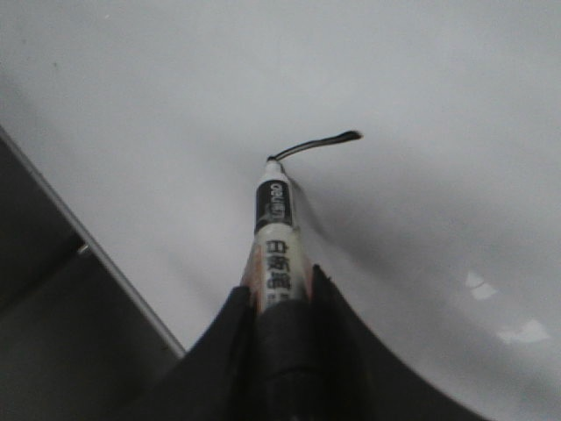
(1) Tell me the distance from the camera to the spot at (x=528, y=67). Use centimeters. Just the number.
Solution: 11
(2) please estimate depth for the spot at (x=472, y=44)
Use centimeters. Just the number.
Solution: 12
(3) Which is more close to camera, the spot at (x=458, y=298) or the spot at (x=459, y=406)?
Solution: spot at (x=459, y=406)
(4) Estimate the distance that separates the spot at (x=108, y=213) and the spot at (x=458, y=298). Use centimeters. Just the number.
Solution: 27
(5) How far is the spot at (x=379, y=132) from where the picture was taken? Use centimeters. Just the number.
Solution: 15
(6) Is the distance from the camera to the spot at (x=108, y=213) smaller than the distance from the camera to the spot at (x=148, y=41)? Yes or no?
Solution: no
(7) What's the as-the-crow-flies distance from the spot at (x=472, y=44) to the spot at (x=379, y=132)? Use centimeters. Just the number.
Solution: 4
